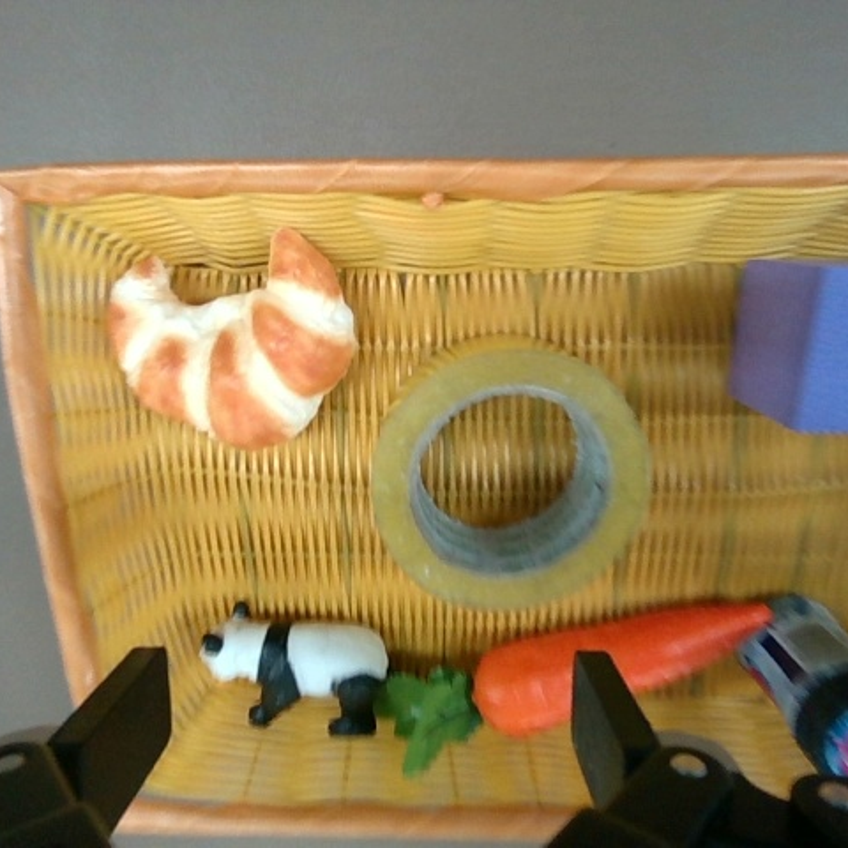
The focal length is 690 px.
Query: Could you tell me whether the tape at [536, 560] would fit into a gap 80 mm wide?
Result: No
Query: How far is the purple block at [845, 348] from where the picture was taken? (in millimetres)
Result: Looks like 244 mm.
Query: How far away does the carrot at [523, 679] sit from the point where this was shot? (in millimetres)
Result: About 319 mm from the camera.
